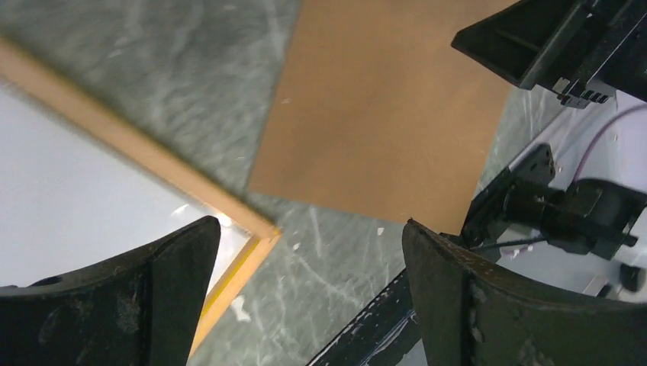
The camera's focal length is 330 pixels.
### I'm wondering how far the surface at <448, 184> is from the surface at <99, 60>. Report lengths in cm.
38.3 centimeters

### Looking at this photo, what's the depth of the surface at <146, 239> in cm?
27.4 centimeters

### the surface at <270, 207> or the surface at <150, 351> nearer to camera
the surface at <150, 351>

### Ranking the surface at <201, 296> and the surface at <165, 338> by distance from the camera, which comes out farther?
the surface at <201, 296>

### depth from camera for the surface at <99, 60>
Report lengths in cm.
23.3 centimeters

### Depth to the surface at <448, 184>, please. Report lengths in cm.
42.2 centimeters

